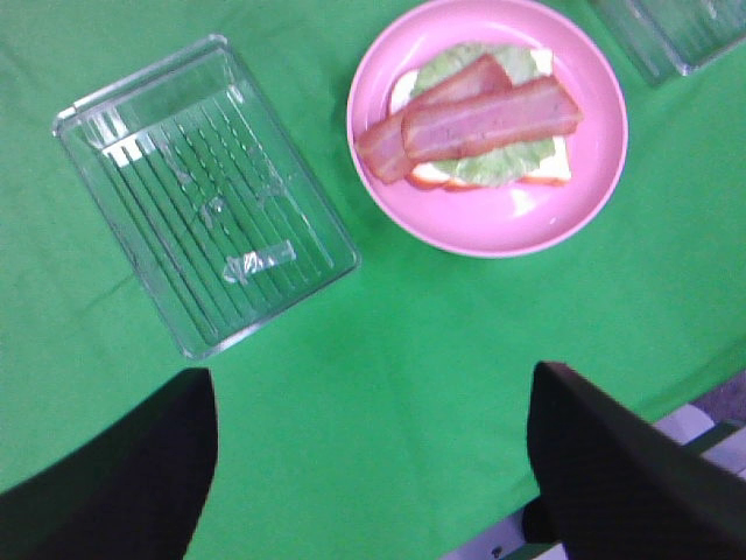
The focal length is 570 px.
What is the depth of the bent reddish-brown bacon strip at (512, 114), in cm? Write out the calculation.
True span ≈ 13.3 cm
Edge pixels: (404, 140), (573, 101)
Span in the image = √((573 − 404)² + (140 − 101)²) = 173 px
Distance from the camera = focal length × true span / span in the image = 570 × 13.3 / 173 = 43.8 cm
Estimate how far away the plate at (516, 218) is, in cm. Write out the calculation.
True span ≈ 20.9 cm
Edge pixels: (347, 128), (626, 128)
Span in the image = 626 − 347 = 279 px
Distance from the camera = focal length × true span / span in the image = 570 × 20.9 / 279 = 42.7 cm
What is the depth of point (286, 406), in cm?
42.0
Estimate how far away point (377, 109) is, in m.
0.44
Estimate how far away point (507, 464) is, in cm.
42.6
